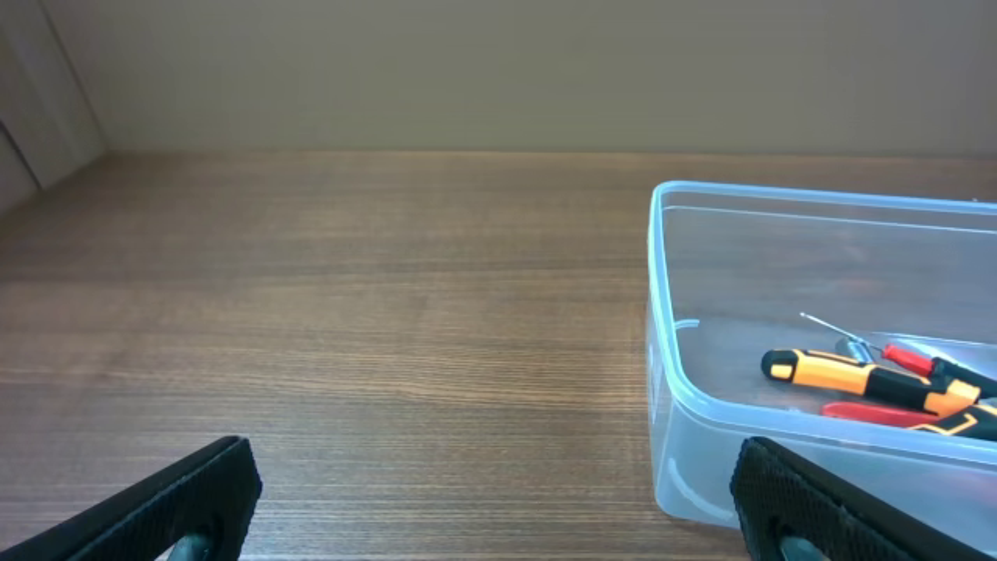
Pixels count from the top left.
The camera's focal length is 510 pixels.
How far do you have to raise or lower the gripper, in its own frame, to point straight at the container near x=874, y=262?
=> It's 2.3 in down.
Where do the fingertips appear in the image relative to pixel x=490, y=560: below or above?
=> In the image, the fingertips are above pixel x=490, y=560.
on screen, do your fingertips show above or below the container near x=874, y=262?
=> The fingertips appear below the container near x=874, y=262 in the photo.
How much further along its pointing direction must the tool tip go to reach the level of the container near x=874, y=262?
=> Estimated 8.8 in.
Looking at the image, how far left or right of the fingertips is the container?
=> 9.4 in to the right, approximately.
